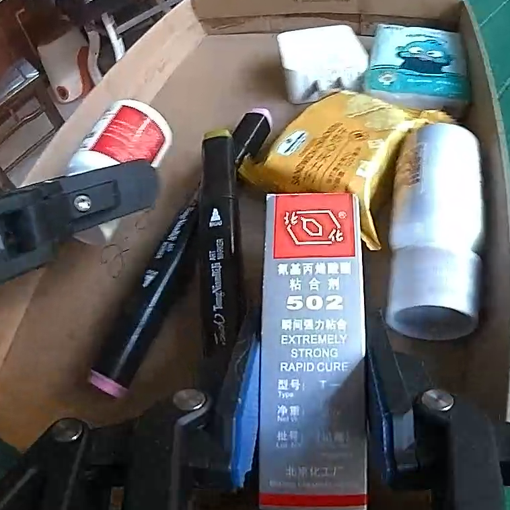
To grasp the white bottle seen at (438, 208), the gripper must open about 1.3 in.
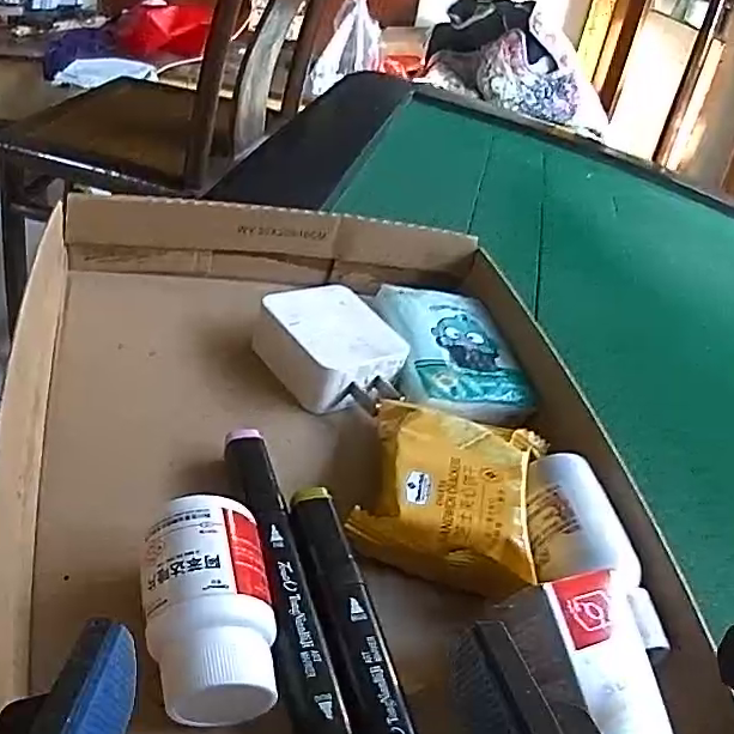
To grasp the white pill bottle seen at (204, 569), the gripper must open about 1.3 in.
